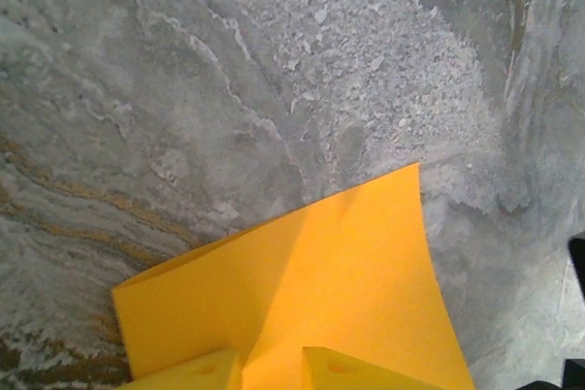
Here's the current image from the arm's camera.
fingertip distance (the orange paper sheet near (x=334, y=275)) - 0.031 m
